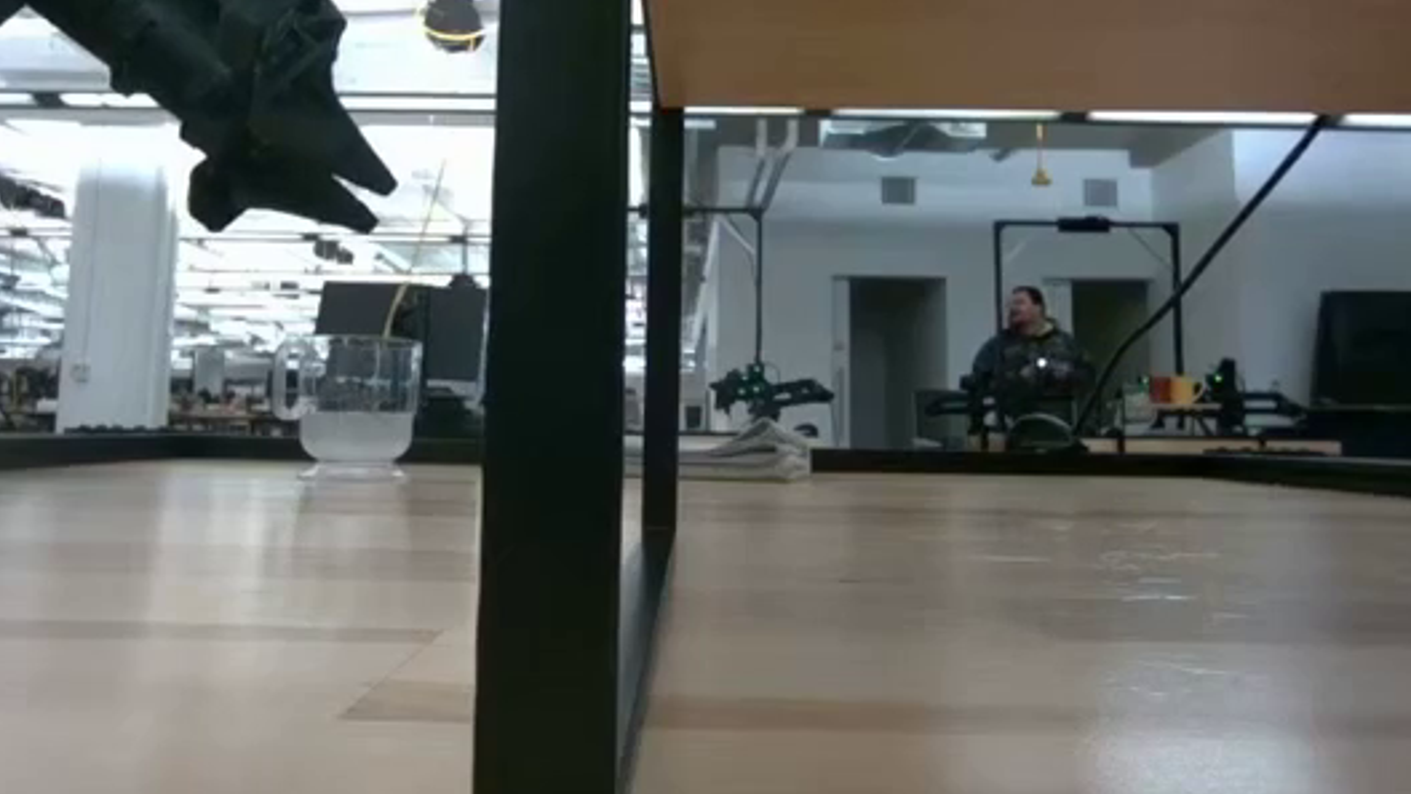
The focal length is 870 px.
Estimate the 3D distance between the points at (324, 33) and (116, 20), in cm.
10.5
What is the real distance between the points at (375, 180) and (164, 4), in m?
0.131
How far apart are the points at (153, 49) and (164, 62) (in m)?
0.008
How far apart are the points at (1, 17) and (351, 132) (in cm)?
18.1
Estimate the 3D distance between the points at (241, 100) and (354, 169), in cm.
6.5
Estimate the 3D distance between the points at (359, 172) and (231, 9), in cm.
10.0
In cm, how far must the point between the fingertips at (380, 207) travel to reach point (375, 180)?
2.6
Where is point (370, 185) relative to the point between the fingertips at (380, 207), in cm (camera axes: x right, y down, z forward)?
0.3, -0.7, -2.6
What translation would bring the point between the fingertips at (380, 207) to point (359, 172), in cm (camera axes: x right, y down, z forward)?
-0.2, -1.4, -2.9
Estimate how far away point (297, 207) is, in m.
0.488
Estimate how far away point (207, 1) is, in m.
0.461
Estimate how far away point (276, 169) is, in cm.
49.2
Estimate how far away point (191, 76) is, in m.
0.439
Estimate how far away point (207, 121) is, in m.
0.458
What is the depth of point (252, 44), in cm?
38.6
